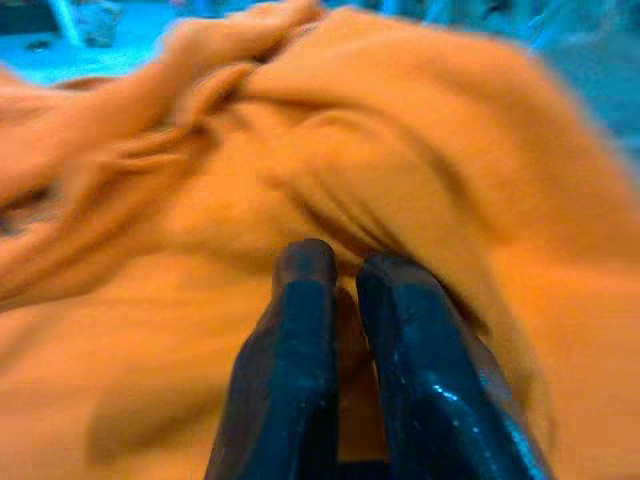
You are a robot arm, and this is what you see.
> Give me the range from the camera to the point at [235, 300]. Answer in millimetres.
105 mm
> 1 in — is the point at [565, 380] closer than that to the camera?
No
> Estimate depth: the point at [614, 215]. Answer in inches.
3.6 in
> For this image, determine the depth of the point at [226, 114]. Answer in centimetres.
11.6 cm
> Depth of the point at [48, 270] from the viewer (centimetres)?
11.3 cm
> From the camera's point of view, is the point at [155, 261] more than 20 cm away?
No
